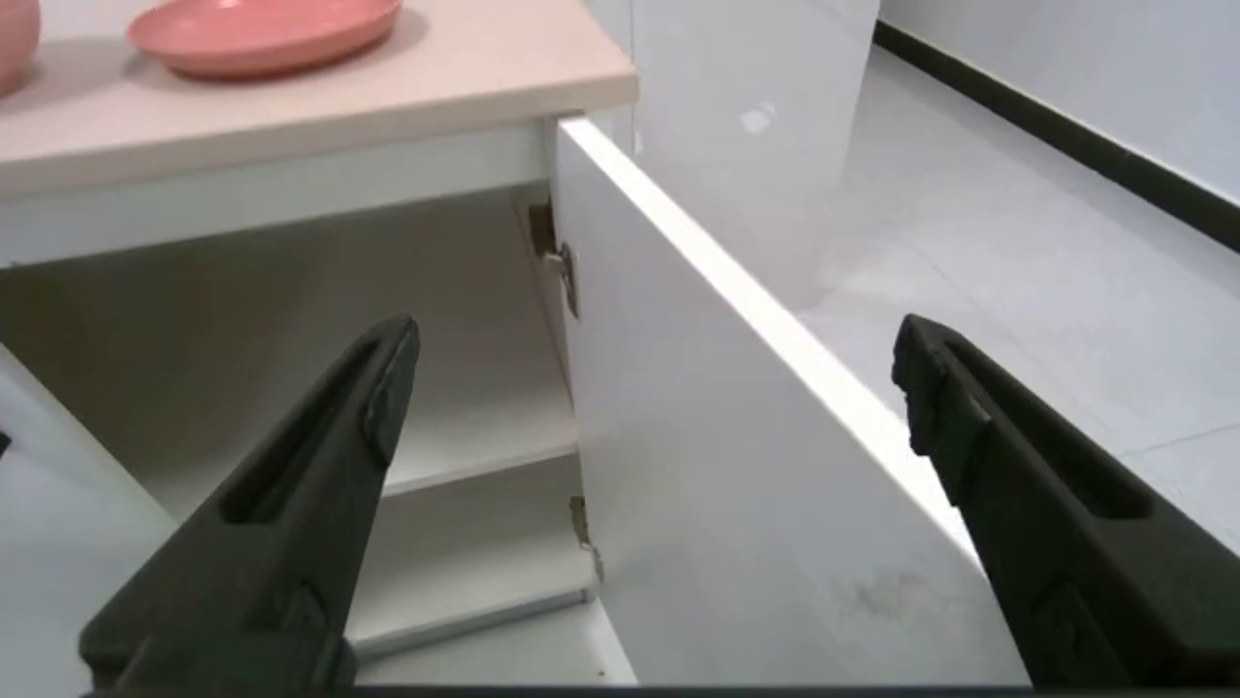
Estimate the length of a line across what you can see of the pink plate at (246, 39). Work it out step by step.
Actual span ≈ 14.5 cm
Endpoints: (130, 39), (380, 39)
Apparent span = 380 - 130 = 250 px
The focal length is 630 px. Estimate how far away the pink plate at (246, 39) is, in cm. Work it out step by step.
Distance from the camera = focal length × actual span / apparent span = 630 × 14.5 / 250 = 36.5 cm
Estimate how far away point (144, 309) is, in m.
0.743
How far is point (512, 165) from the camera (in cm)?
37.1
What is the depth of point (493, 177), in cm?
37.1
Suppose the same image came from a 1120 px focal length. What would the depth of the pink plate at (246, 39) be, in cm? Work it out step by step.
Distance from the camera = focal length × actual span / apparent span = 1120 × 14.5 / 250 = 65.0 cm
